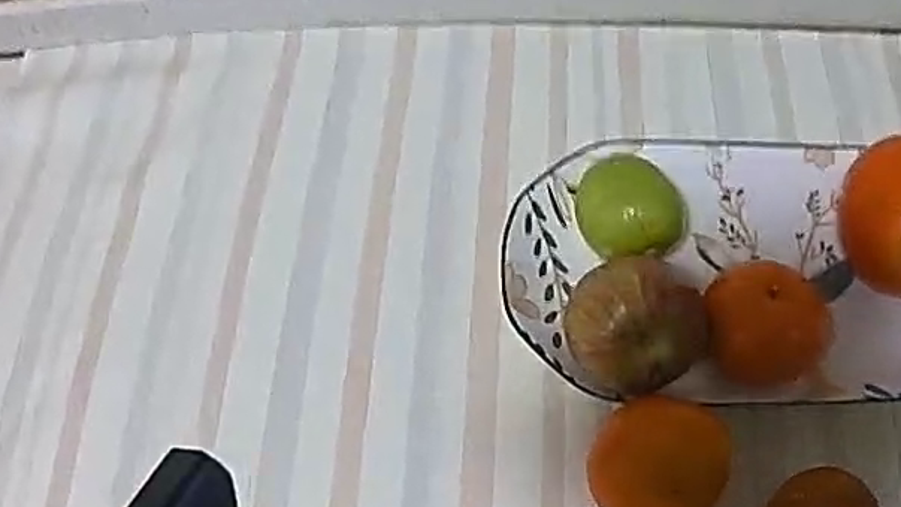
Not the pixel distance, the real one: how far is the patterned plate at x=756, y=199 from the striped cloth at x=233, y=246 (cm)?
roughly 29.8 cm
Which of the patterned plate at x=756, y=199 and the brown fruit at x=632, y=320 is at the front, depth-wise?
Pretty sure it's the brown fruit.
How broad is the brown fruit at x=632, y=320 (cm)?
Probably around 6.0 cm.
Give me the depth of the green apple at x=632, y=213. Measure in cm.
About 45.3 cm from the camera.
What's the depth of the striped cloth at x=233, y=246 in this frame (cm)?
50.0 cm.
